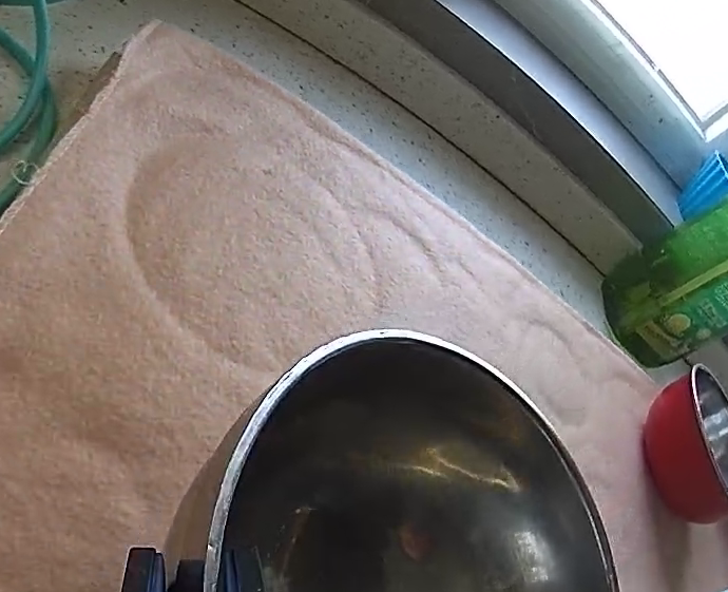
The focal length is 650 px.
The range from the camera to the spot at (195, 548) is 4.1in.
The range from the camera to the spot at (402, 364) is 6.5in.
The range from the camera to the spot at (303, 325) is 9.7in.
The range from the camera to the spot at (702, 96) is 22.6in.
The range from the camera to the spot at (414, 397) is 6.8in.
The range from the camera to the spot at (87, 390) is 7.0in.
